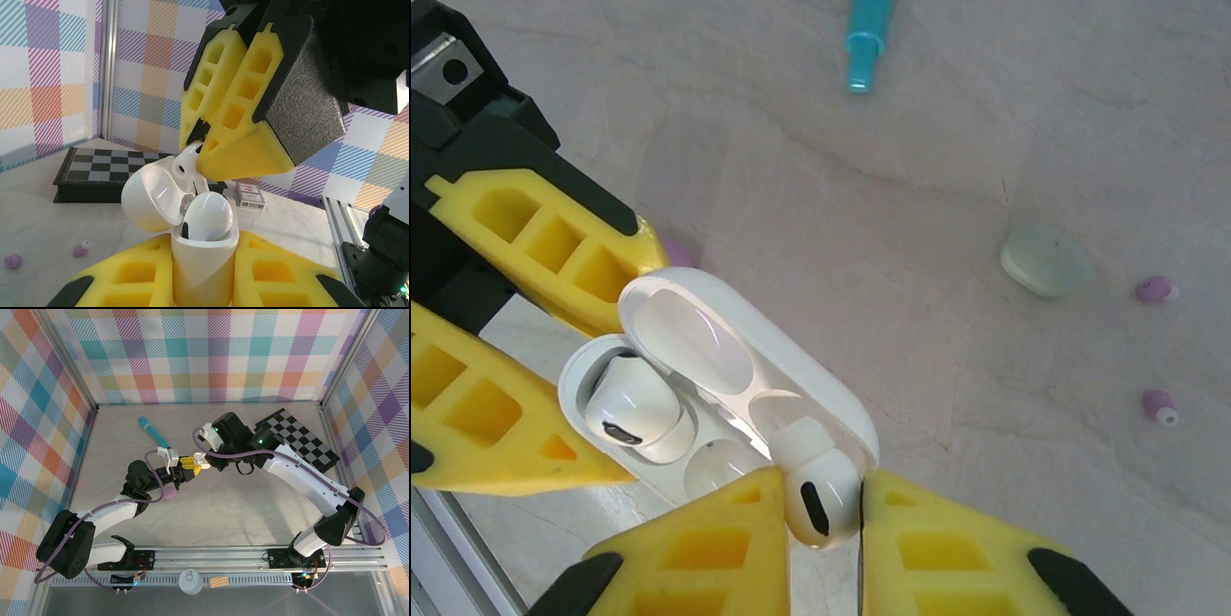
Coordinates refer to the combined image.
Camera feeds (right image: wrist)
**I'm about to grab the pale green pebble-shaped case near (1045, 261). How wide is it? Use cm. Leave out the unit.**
6.0

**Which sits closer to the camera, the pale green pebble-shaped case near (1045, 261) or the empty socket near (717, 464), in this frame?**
empty socket

